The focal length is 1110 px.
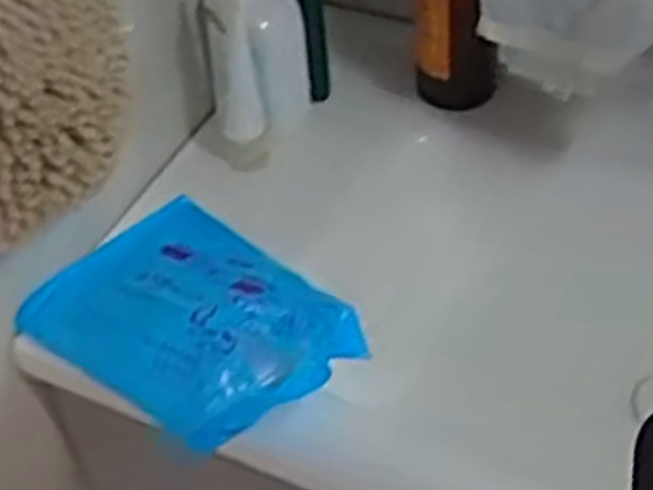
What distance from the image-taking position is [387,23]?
43.48 inches

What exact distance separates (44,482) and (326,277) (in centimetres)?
45.4

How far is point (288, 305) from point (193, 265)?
95 mm

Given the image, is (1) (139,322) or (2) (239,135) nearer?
(1) (139,322)

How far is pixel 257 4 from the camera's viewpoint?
36.06 inches

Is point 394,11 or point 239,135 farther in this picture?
point 394,11

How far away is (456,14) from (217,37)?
0.211 meters

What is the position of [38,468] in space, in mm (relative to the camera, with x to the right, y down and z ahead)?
(-328, 255, 1271)

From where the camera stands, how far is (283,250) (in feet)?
3.477

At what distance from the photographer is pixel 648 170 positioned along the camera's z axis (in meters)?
0.977

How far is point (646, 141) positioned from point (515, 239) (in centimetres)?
14.7

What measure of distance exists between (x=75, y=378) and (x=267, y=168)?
0.280 metres

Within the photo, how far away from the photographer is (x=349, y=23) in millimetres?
1082

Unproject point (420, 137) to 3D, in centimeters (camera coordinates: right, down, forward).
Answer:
(8.3, -9.5, 98.4)

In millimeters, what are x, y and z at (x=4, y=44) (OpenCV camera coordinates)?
(-195, -121, 674)

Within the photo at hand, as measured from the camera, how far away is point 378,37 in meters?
1.083

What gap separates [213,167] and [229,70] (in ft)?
0.355

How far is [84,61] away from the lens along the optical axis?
74.1 centimetres

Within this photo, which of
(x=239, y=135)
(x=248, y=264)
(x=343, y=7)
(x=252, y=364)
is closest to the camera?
(x=252, y=364)

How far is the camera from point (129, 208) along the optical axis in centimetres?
102.3

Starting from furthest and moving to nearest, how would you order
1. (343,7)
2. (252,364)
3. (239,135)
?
(343,7)
(239,135)
(252,364)

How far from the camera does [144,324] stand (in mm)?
785

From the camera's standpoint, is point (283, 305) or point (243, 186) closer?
point (283, 305)
